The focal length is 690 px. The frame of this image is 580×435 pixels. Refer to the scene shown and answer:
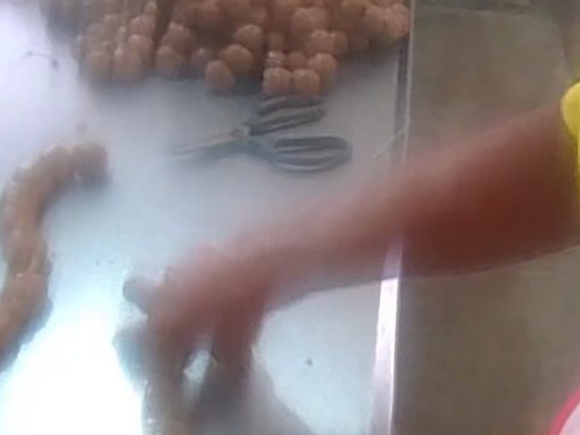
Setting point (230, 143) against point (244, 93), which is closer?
point (230, 143)

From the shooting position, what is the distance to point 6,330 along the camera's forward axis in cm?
53.4

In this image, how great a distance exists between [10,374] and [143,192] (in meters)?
0.227

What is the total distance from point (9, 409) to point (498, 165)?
1.252 ft

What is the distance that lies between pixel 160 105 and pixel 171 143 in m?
0.078

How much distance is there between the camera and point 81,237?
63.3cm

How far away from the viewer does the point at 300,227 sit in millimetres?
423

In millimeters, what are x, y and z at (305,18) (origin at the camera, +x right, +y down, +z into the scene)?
(19, -242, 828)

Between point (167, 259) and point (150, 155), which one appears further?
point (150, 155)

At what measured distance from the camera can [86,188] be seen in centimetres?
67.1

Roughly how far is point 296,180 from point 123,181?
174 millimetres

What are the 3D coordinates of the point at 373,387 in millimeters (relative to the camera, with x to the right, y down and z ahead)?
(65, 132, 538)

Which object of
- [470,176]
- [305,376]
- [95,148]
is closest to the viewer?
[470,176]

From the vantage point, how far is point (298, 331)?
562 mm

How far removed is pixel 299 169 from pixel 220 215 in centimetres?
10.0

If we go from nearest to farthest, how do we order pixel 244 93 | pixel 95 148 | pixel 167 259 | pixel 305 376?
1. pixel 305 376
2. pixel 167 259
3. pixel 95 148
4. pixel 244 93

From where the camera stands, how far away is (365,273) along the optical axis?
42.9 cm

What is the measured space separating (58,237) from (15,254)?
0.184 feet

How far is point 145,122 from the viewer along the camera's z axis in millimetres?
763

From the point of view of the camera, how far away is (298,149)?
73.3 cm

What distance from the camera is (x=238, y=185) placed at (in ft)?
2.296

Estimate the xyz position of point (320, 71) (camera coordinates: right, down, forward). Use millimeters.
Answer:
(36, -175, 817)

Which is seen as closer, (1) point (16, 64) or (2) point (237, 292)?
(2) point (237, 292)
